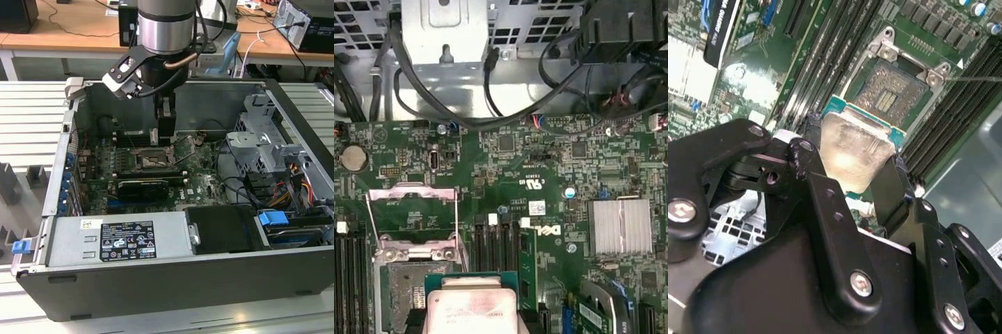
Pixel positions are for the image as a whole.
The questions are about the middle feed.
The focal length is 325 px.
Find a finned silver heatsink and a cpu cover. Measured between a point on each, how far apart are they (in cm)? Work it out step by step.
Finned silver heatsink: pixel (620, 227), depth ~ 24.7 cm
Cpu cover: pixel (392, 193), depth ~ 25.8 cm
Gap across the image ~ 17.9 cm
Depth gap = 25.8 - 24.7 = 1.1 cm
Straight-line distance = sqrt(gap across the image**2 + depth gap**2) = sqrt(17.9**2 + 1.1**2) = 17.9 cm
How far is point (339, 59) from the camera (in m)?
0.277
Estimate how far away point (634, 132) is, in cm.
26.0
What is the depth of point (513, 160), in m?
0.261
